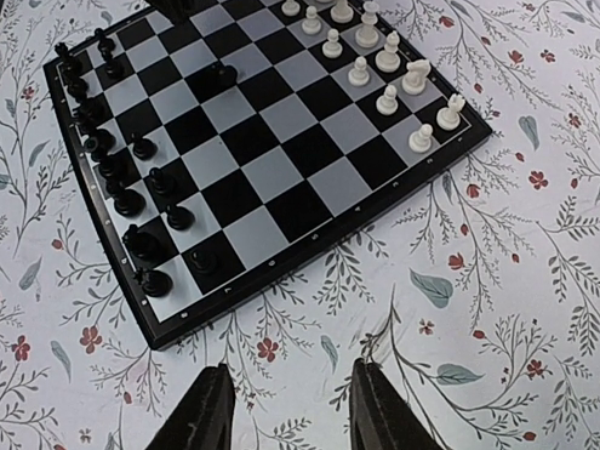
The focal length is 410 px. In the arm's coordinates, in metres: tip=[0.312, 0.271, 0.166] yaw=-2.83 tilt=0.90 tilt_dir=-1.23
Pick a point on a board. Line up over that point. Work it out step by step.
Board: pixel (306, 246)
Going straight down, the gripper lands at: (297, 370)
Error right in the picture ≈ 0.008 m
Error up in the picture ≈ 0.076 m
Picture right, in the arm's axes = (cos(yaw), sin(yaw)) = (cos(-2.83), sin(-2.83)) = (-0.952, -0.307)
Picture up, in the arm's axes = (-sin(yaw), cos(yaw)) = (0.307, -0.952)
Move = error right · picture right + error up · picture up = 0.008 · (-0.952, -0.307) + 0.076 · (0.307, -0.952) = (0.016, -0.075) m
New position = tip + move = (0.312, 0.271) + (0.016, -0.075) = (0.328, 0.196) m
Length of the move = √(0.016² + (-0.075)²) = 0.077 m
Lined up before the move (within 0.02 m)? 0.077 ≥ 0.02, so no
